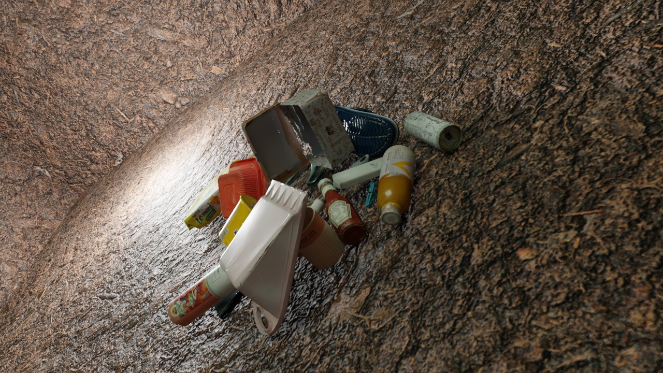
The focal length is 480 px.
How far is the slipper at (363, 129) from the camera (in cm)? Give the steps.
Edge pixels: (335, 106), (395, 143)
Actual size parallel to the image plane ≈ 17.4 cm
Apparent size = √((395 - 335)² + (143 - 106)²) = 70 px
Depth = focal length · actual size / apparent size = 480 · 17.4 / 70 = 119.3 cm
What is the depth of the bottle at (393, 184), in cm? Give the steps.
Edge pixels: (401, 144), (390, 225)
Actual size parallel to the image plane ≈ 15.9 cm
Apparent size = √((401 - 390)² + (225 - 144)²) = 82 px
Depth = focal length · actual size / apparent size = 480 · 15.9 / 82 = 93.1 cm
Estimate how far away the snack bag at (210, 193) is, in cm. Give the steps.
Edge pixels: (229, 163), (189, 229)
Actual size parallel to the image plane ≈ 24.0 cm
Apparent size = √((229 - 189)² + (229 - 163)²) = 77 px
Depth = focal length · actual size / apparent size = 480 · 24.0 / 77 = 149.6 cm
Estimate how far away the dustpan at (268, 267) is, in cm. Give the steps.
Edge pixels: (289, 186), (260, 332)
Actual size parallel to the image plane ≈ 29.0 cm
Apparent size = √((289 - 260)² + (332 - 186)²) = 149 px
Depth = focal length · actual size / apparent size = 480 · 29.0 / 149 = 93.4 cm
